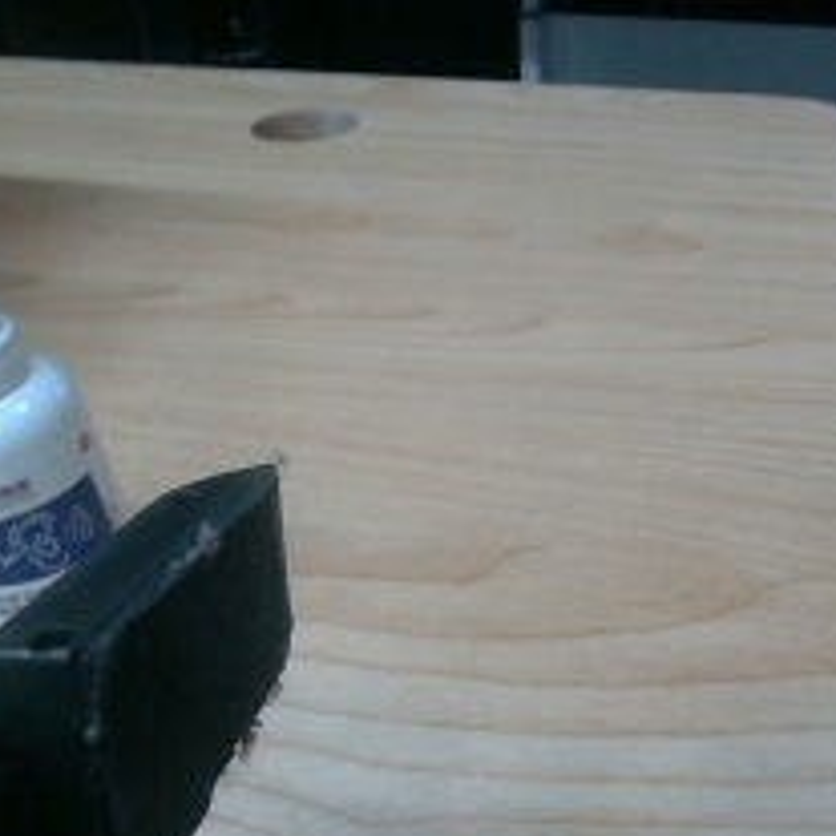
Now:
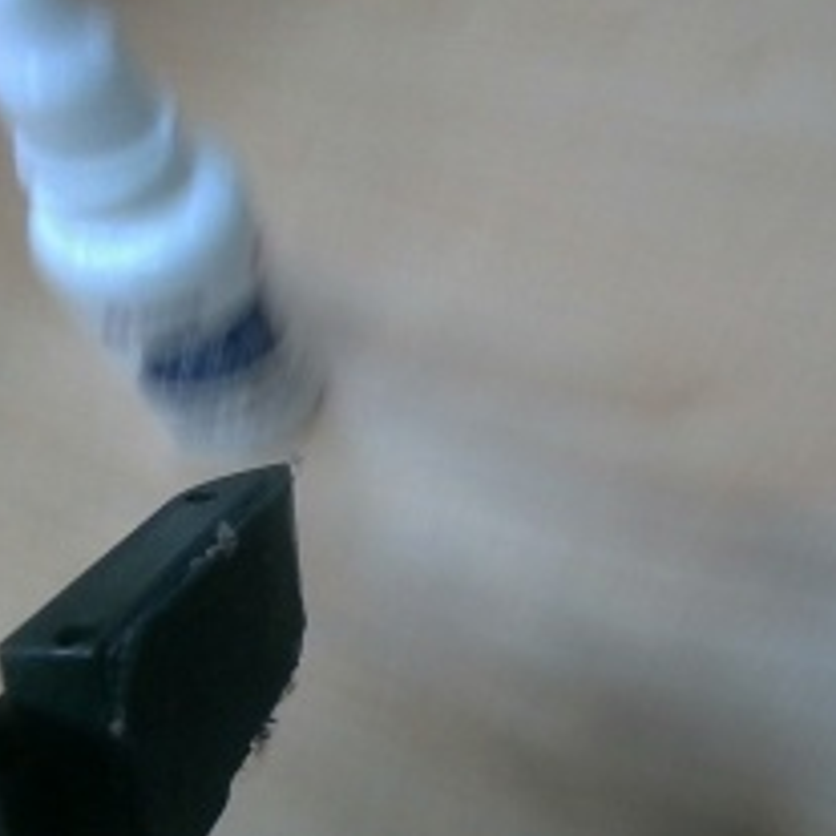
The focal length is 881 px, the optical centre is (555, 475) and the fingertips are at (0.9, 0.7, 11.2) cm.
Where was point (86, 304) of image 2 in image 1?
out of view
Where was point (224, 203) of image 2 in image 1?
[55, 403]
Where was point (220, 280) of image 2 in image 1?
[47, 472]
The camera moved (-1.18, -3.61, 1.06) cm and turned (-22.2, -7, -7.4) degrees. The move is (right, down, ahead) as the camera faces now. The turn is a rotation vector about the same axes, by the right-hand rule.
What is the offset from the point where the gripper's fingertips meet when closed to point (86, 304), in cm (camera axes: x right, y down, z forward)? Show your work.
Same point in image 1: out of view, so can't triangulate
Estimated depth ≈ 12.3 cm
Right of the camera = (x - centre x) * depth / focal length = (86 - 555) * 12.3 / 881 = -6.5 cm
Down from the camera = (y - centre y) * depth / focal length = (304 - 475) * 12.3 / 881 = -2.4 cm
From the fingertips = (right, down, depth) - fingertips = (-6.5, -2.4, 12.3) - (0.9, 0.7, 11.2) = (-7.4, -3.1, 1.1) cm
Between the fingers? no
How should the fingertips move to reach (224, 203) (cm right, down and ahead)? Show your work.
Same point in image 1: (55, 403)
Lens distortion: small
Without the rotation = (55, 403) rotated by (22.2, 7, 7.4) degrees = (174, -19)
Shift in y = -19 - 203 = -222 px
Pixels from centre = -19 - 475 = -494 px
Depth = (focal length * move down - pixels from centre * move ahead) / shift = (881 * (-3.61) - (-494) * 1.06) / (-222) = (-3180.41 - (-523.64)) / (-222) = -2656.77 / (-222) = 12.0 cm
Right of the camera = (x - centre x) * depth / focal length = (224 - 555) * 12.0 / 881 = -4.5 cm
Down from the camera = (y - centre y) * depth / focal length = (203 - 475) * 12.0 / 881 = -3.7 cm
From the fingertips = (right, down, depth) - fingertips = (-4.5, -3.7, 12.0) - (0.9, 0.7, 11.2) = (-5.4, -4.4, 0.8) cm
Between the fingers? no
